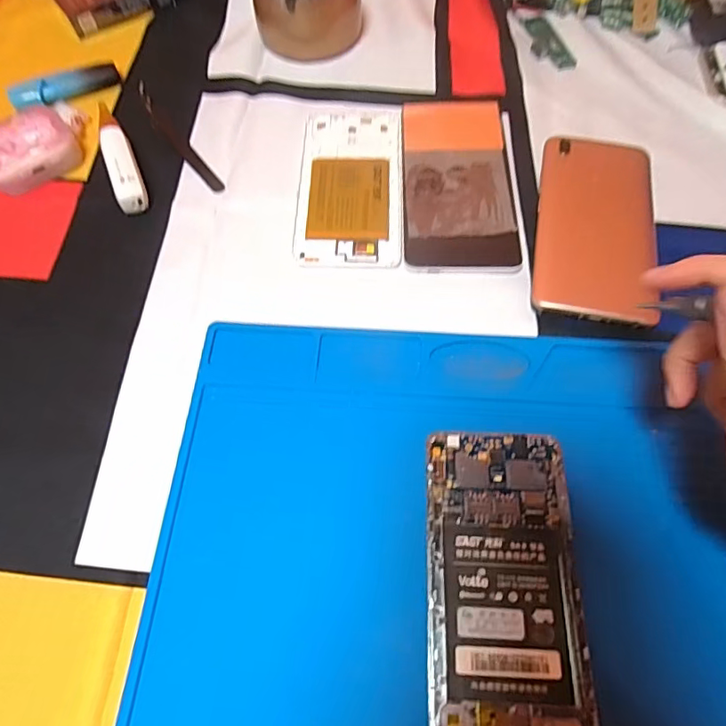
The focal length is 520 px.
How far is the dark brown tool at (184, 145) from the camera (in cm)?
38.3
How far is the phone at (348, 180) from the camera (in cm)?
36.3
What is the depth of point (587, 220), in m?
0.335
